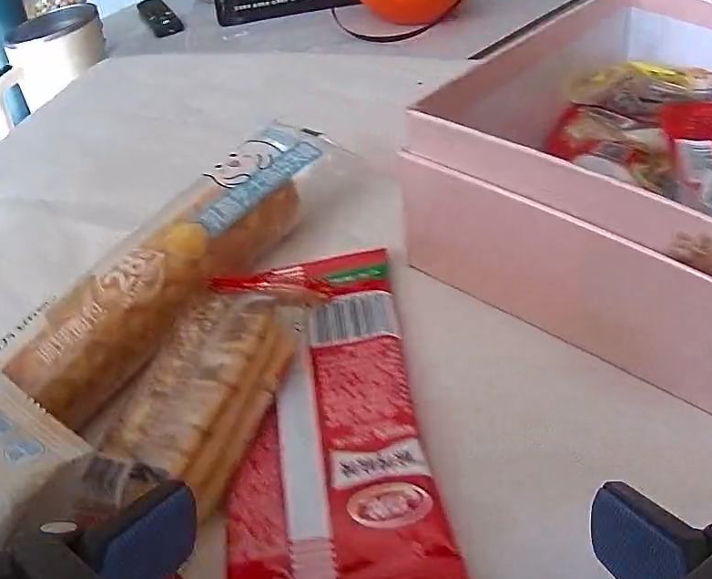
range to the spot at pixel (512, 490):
18.5 cm
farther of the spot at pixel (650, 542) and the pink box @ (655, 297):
the pink box @ (655, 297)
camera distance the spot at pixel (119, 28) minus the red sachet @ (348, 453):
68.8 cm
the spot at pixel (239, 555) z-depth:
17.5 cm
